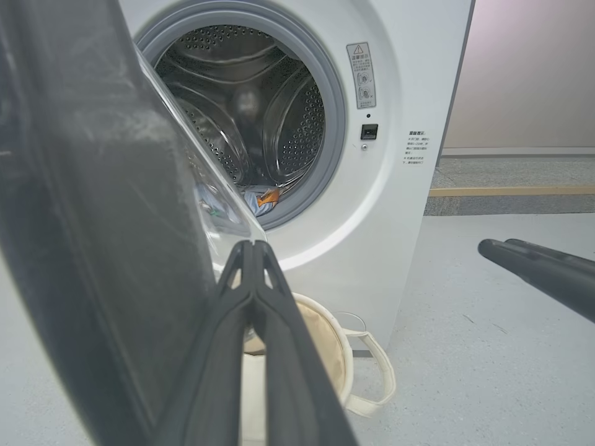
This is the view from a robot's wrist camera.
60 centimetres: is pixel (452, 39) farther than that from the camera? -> No.
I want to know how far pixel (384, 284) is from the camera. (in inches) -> 22.7 inches.
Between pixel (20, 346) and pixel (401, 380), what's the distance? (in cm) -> 88.8 centimetres.
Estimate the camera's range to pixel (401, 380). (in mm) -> 646 millimetres.
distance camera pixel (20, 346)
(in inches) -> 26.3 inches.
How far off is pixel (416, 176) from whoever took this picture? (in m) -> 0.468 metres.
